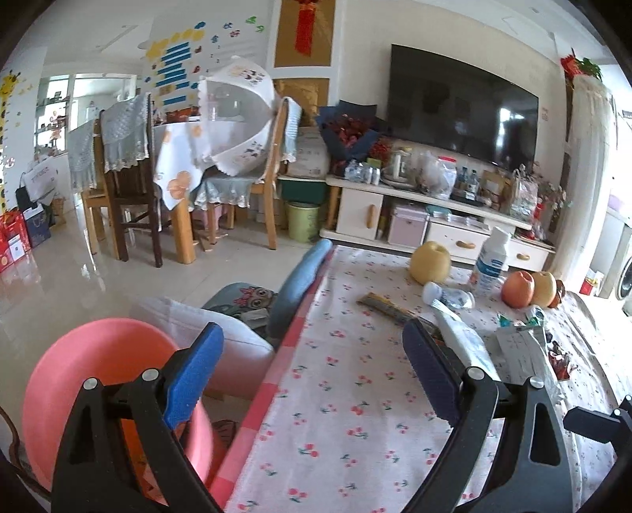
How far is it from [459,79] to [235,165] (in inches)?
61.57

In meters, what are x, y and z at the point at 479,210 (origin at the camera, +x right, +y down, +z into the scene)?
(1.041, -0.291, 1.227)

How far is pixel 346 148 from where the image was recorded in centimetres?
130.3

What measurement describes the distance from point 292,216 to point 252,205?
45.4 centimetres

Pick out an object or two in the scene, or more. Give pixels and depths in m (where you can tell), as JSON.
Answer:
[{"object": "cherry-print cloth", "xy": [355, 394], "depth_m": 0.214}, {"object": "TV stand", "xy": [450, 238], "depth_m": 1.312}, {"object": "grey cushion", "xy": [243, 358], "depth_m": 0.258}, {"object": "pink bucket", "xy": [98, 371]}]

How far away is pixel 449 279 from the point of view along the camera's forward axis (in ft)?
1.438

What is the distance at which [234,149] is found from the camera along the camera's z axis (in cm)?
104.5

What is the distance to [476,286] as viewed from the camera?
37.8 centimetres

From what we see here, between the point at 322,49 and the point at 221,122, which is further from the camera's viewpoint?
the point at 322,49

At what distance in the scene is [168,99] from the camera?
5.223 feet

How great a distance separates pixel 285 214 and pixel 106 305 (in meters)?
1.271

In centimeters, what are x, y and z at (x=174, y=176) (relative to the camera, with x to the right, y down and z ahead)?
(-67.6, -40.1, 100.5)

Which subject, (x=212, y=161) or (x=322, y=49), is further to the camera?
(x=322, y=49)

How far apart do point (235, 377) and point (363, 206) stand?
4.133ft

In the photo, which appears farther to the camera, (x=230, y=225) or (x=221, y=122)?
(x=230, y=225)

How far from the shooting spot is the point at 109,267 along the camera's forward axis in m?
1.141

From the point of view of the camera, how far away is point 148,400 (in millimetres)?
52

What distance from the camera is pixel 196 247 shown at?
143.9 cm
